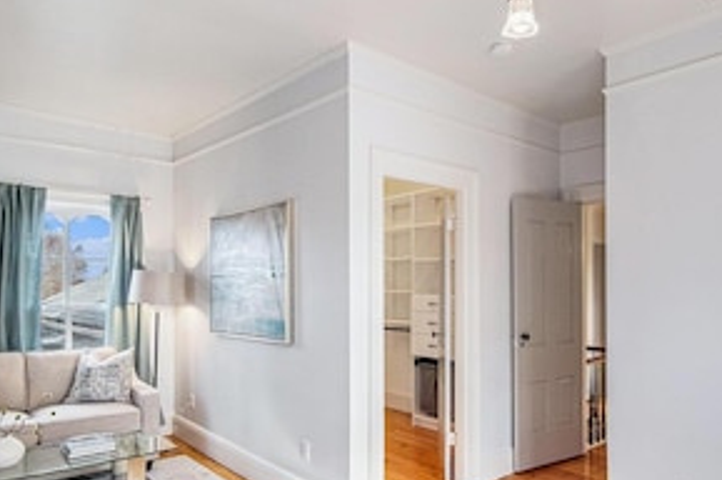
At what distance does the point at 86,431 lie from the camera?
151 inches

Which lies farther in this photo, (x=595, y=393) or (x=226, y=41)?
(x=595, y=393)

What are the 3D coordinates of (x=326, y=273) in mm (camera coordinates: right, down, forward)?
(-173, 220, 3298)

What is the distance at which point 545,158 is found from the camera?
433cm

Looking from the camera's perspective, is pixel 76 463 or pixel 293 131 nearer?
pixel 76 463

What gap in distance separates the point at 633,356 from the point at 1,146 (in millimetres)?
4636

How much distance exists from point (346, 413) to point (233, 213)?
6.10 feet

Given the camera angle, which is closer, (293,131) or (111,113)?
(293,131)

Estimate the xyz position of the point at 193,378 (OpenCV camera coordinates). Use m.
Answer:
(-1.36, 1.20, 4.82)

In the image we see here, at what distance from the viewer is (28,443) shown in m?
3.59

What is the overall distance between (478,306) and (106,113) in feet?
10.5

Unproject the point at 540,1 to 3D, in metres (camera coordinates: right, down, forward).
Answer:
(0.84, -1.06, 2.67)

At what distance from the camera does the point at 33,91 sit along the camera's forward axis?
4.27 meters

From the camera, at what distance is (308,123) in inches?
139

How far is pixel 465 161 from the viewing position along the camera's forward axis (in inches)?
147

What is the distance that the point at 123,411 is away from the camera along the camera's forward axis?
160 inches

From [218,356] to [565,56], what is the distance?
3.17m

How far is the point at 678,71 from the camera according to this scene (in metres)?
2.78

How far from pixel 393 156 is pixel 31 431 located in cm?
281

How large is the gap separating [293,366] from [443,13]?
7.03 feet

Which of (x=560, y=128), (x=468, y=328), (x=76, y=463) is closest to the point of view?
(x=76, y=463)

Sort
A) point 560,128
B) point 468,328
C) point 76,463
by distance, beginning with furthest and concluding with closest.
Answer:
point 560,128 > point 468,328 > point 76,463

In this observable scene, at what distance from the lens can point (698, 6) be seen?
263cm
